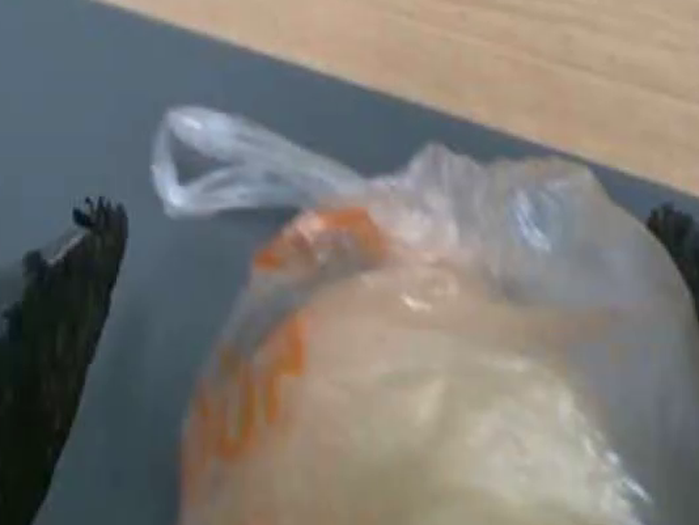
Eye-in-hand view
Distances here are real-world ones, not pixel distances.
* **point x=62, y=96 ↔ point x=365, y=45 distance:** 0.103 m
* **point x=54, y=364 ↔ point x=316, y=59 distance:** 0.134 m
* **point x=627, y=182 ↔ point x=156, y=331 distance:** 0.127 m
* **more remote of point x=627, y=182 and point x=54, y=364:** point x=627, y=182
